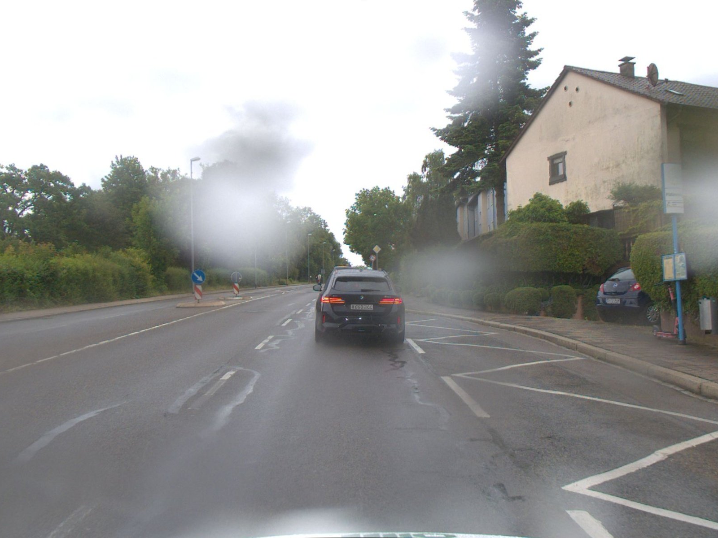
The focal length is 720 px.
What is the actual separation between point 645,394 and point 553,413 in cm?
205

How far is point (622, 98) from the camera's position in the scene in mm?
27733

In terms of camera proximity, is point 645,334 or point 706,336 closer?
point 706,336

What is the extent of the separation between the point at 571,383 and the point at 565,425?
2660mm

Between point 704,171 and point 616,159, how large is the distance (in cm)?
317

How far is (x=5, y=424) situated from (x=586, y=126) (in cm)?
2665

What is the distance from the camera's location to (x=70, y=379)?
995 centimetres

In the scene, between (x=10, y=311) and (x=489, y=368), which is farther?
(x=10, y=311)

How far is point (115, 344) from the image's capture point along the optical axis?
14.4m

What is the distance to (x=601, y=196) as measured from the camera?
94.5ft

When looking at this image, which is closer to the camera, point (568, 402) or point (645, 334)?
point (568, 402)

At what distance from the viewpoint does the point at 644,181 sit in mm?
26354

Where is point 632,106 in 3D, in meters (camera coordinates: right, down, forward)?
(10.33, -5.82, 27.26)

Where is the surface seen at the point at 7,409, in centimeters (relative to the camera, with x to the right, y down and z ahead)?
(-379, 144, 783)

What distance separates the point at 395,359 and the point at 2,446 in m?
8.64

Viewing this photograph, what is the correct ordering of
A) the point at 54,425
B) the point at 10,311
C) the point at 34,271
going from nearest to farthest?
the point at 54,425 < the point at 10,311 < the point at 34,271

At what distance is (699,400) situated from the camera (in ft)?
29.3

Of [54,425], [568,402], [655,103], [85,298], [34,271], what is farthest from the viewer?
[85,298]

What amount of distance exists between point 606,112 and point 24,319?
23120mm

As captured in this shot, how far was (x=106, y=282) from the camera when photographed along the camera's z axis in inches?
1593

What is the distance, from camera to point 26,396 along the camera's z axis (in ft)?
28.6

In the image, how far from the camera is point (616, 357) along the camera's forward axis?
12.4 metres

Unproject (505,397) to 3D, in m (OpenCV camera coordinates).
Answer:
(1.77, 1.49, 8.81)
